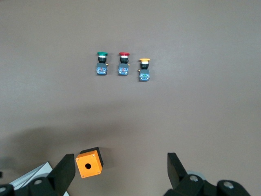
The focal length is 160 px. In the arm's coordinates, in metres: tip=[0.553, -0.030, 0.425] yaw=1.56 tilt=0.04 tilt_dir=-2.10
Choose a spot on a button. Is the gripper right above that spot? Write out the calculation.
Button: at (101, 62)
Where the gripper would land: (131, 103)
Offset right in the picture: about -0.106 m
Offset up in the picture: about 0.151 m
Picture right, in the arm's axes = (cos(yaw), sin(yaw)) = (cos(1.56), sin(1.56)) = (0.011, 1.000)
Picture up, in the arm's axes = (-sin(yaw), cos(yaw)) = (-1.000, 0.011)
Move = offset right * picture right + offset up * picture up = -0.106 * (0.011, 1.000) + 0.151 * (-1.000, 0.011) = (-0.152, -0.104) m
Goal = tip + move = (0.553, -0.030) + (-0.152, -0.104) = (0.401, -0.134) m
Length of the move = sqrt((-0.152)^2 + (-0.104)^2) = 0.184 m
Lined up (within 0.02 m)? 0.184 >= 0.02, so no
